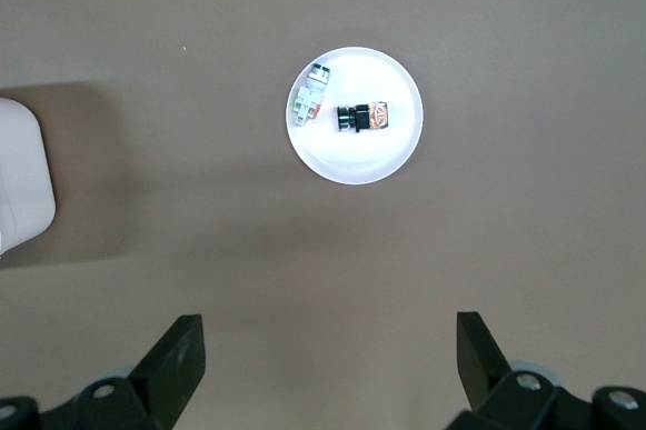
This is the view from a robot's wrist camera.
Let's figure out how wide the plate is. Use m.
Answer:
Close to 0.185 m.
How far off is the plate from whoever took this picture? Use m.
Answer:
0.587 m, roughly.
